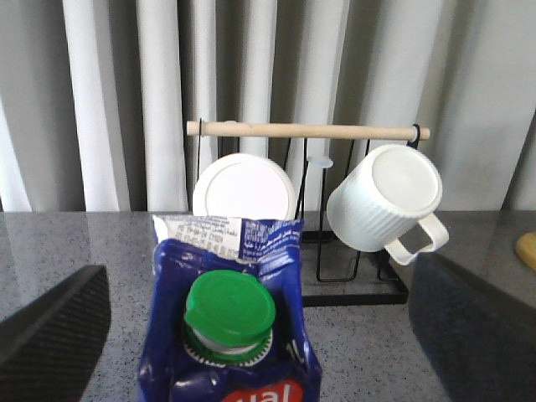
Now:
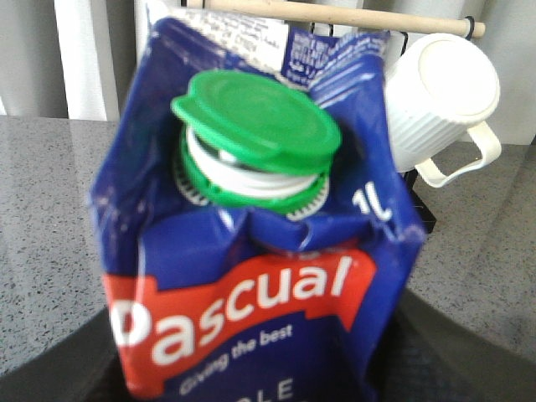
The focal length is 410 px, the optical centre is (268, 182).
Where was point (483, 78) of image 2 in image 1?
[427, 178]
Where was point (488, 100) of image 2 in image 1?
[431, 196]
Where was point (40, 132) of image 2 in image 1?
[62, 227]
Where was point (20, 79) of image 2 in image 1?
[45, 181]
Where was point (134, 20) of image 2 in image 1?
[143, 127]
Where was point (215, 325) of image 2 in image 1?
out of view
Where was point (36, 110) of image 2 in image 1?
[57, 205]
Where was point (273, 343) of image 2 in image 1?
out of view
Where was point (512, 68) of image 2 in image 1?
[472, 146]
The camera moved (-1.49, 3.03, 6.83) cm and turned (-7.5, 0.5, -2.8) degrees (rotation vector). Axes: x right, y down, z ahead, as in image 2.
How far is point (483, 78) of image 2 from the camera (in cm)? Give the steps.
In image 1: (427, 178)
Lens distortion: small
Without the rotation = (427, 178) rotated by (7.5, -0.5, 2.8) degrees = (426, 132)
Shift in x = 426 − 483 = -57 px
Pixels from centre = 426 − 268 = 158 px
Depth = (focal length × move right − pixels from centre × move ahead) / shift = (410 × (-1.49) − 158 × 6.83) / (-57) = (-610.9 − 1079.14) / (-57) = -1690.04 / (-57) = 29.6 cm
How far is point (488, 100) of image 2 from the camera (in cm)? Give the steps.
In image 1: (431, 196)
Lens distortion: small
Without the rotation = (431, 196) rotated by (7.5, -0.5, 2.8) degrees = (428, 150)
Shift in x = 428 − 488 = -60 px
Pixels from centre = 428 − 268 = 160 px
Depth = (focal length × move right − pixels from centre × move ahead) / shift = (410 × (-1.49) − 160 × 6.83) / (-60) = (-610.9 − 1092.8) / (-60) = -1703.7 / (-60) = 28.4 cm
